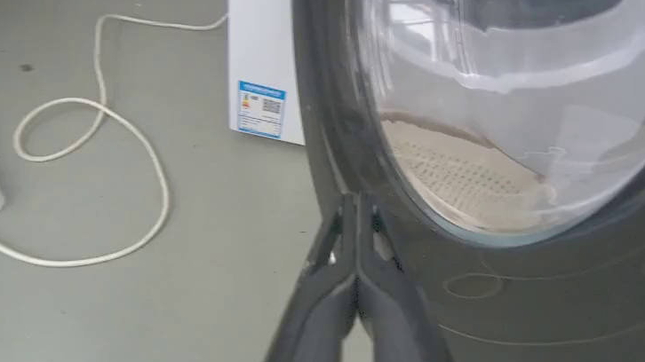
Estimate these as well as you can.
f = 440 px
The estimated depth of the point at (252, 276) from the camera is 61.4 cm.
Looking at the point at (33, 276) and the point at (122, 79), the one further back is the point at (122, 79).
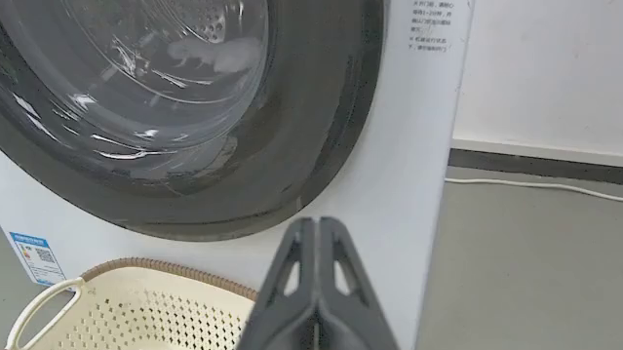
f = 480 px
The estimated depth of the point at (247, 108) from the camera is 43.1 cm.
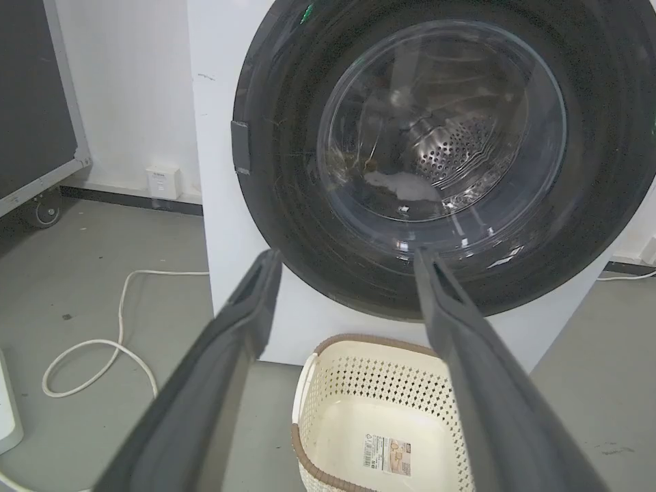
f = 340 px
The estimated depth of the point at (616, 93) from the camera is 31.7 cm.
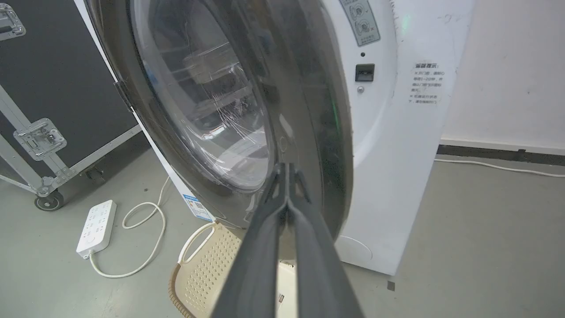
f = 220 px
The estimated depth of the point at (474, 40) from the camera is 58.3 cm.
